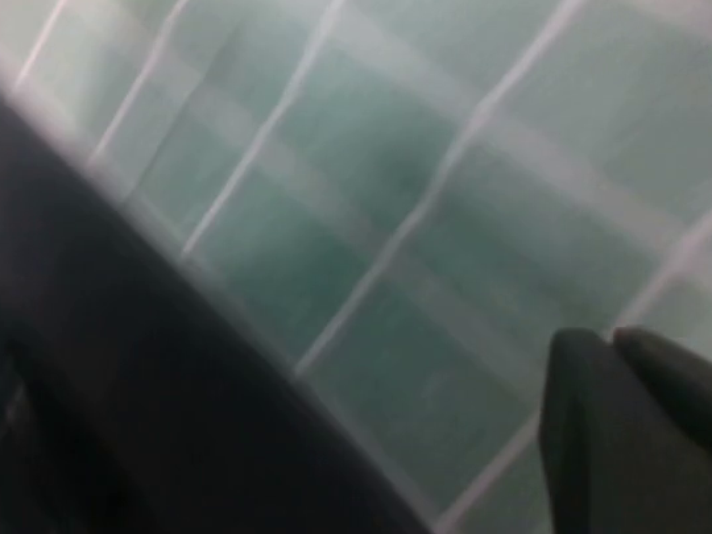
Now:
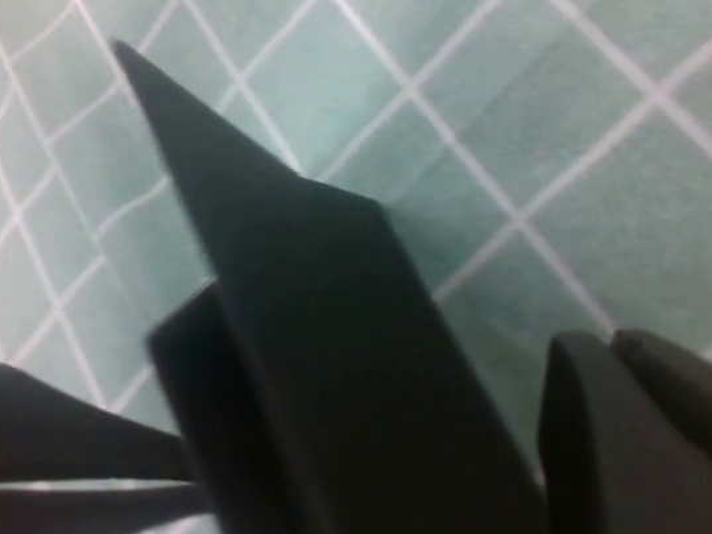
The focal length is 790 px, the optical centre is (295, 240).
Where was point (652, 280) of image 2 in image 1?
[308, 270]
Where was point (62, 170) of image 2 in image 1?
out of view
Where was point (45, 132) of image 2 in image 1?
out of view
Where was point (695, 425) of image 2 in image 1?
on the gripper
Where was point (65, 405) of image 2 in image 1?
moved
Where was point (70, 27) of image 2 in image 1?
out of view
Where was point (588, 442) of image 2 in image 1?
on the gripper
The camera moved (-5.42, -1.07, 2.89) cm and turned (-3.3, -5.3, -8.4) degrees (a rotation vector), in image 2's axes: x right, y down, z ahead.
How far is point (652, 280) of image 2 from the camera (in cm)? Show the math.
Match in image 1: (308, 270)
Lens distortion: small
With the camera's turn undone = (308, 270) rotated by (3.3, 5.3, 8.4) degrees = (380, 232)
Disparity in x = 380 - 652 = -272 px
Pixels from centre = 380 - 295 = 85 px
Depth = (focal length · move right - pixels from centre · move ahead) / disparity = (790 · (-5.42) - 85 · 2.89) / (-272) = (-4281.8 - 245.65) / (-272) = -4527.45 / (-272) = 16.6 cm
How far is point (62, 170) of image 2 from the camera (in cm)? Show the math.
Match in image 1: out of view, so can't triangulate
Depth ≈ 30.9 cm
